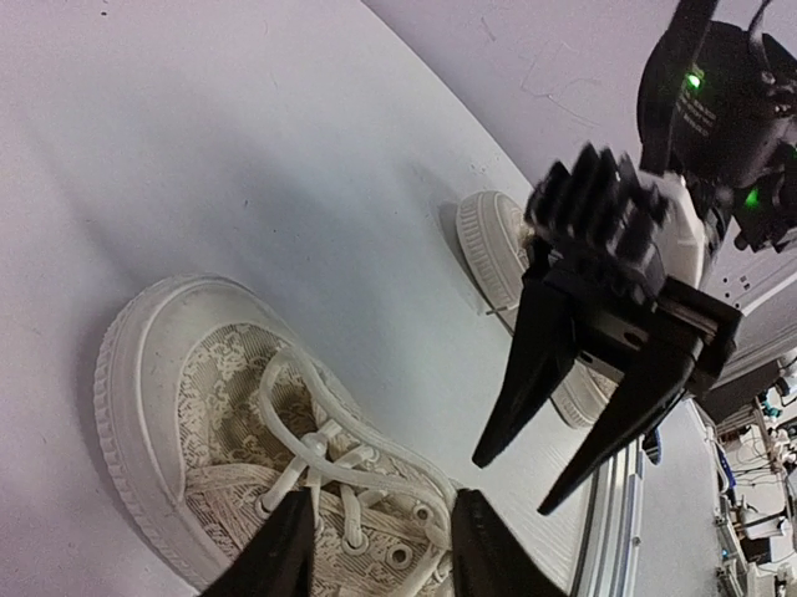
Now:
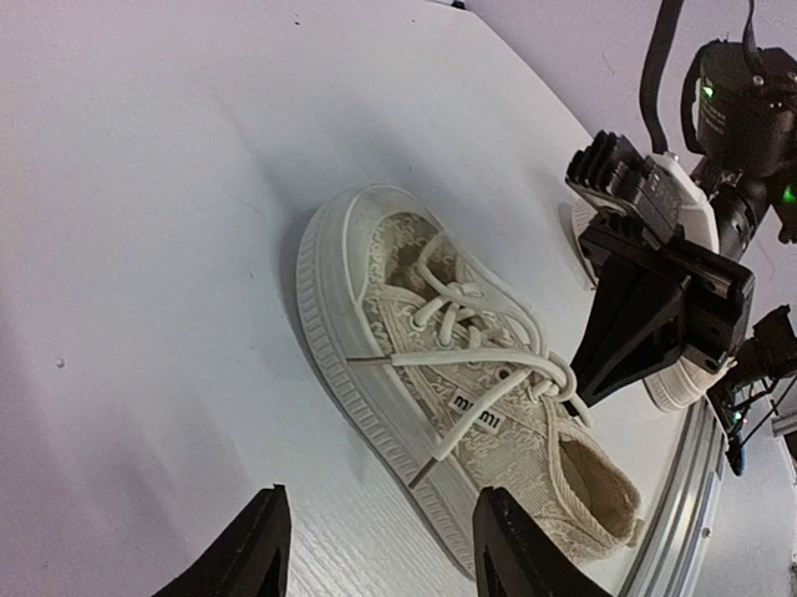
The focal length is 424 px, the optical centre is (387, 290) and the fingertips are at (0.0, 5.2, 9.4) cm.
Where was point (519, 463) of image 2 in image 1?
out of view
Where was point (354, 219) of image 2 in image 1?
[148, 367]
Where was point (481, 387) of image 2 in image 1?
[372, 580]
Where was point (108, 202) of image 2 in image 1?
out of view
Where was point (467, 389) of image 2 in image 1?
[355, 588]
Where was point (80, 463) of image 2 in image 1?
out of view
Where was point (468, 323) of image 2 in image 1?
[339, 489]
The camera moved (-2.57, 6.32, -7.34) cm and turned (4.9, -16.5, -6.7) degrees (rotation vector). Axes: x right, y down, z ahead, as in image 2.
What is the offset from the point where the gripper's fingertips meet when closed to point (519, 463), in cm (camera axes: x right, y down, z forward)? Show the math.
Match in image 1: out of view, so can't triangulate
Depth by eye ≈ 16.8 cm
Right of the camera ≈ 5.7 cm
Down from the camera ≈ 7.5 cm
From the fingertips = (right, down, depth) − fingertips = (5.7, 7.5, 16.8) − (0.0, 5.2, 9.4) = (5.7, 2.3, 7.4) cm
Between the fingers? no
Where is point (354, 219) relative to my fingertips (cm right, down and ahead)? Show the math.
Match in image 1: (148, 367)
Lens distortion: large, but it mostly cancels out here
Corrected for the turn = (148, 367) rotated by (-4.9, 16.5, 6.7) degrees = (279, 375)
Parallax in y = 375 − 219 = 156 px
Pixels from centre = 375 − 290 = 85 px
Depth = (focal length × move down − pixels from centre × move ahead) ÷ parallax = (424 × 6.32 − 85 × (-7.34)) ÷ 156 = (2679.68 − (-623.9)) ÷ 156 = 3303.58 ÷ 156 = 21.2 cm
Right of the camera = (x − centre x) × depth ÷ focal length = (354 − 387) × 21.2 ÷ 424 = -1.7 cm
Down from the camera = (y − centre y) × depth ÷ focal length = (219 − 290) × 21.2 ÷ 424 = -3.6 cm
From the fingertips = (right, down, depth) − fingertips = (-1.7, -3.6, 21.2) − (0.0, 5.2, 9.4) = (-1.7, -8.8, 11.8) cm
Between the fingers? no
